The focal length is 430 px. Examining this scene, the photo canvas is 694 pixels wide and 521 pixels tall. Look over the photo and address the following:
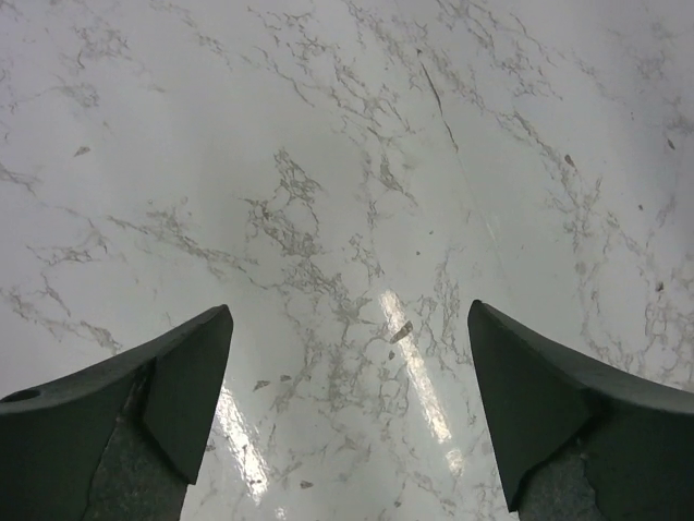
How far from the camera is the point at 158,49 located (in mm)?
342

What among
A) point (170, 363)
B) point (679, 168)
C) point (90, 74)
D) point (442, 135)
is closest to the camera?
point (170, 363)

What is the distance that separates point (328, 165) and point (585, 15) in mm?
315

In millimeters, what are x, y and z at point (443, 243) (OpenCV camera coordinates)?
(88, -15, 385)

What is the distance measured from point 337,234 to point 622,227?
0.965ft

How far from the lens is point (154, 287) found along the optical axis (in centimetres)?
33.4

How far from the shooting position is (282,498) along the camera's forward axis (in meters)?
0.346

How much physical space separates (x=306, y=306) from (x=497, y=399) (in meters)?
0.247

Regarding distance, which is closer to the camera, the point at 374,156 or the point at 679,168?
the point at 374,156

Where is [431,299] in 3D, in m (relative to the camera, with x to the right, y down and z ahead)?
(0.076, 0.034, 0.380)

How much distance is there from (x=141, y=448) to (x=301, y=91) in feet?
1.090

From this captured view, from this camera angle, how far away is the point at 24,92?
0.321 m

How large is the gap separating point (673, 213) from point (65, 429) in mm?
543

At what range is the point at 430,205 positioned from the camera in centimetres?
38.4

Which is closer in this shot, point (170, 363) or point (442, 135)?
point (170, 363)

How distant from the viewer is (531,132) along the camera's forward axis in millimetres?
409

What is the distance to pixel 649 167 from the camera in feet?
1.429

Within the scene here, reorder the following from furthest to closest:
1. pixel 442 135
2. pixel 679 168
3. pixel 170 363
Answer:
pixel 679 168 → pixel 442 135 → pixel 170 363

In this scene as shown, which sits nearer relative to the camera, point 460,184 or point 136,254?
point 136,254

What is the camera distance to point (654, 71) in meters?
0.442

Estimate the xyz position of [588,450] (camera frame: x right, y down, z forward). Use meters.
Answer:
(0.043, 0.034, 0.075)

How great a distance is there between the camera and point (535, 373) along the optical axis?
0.097 metres

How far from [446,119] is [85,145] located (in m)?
0.302
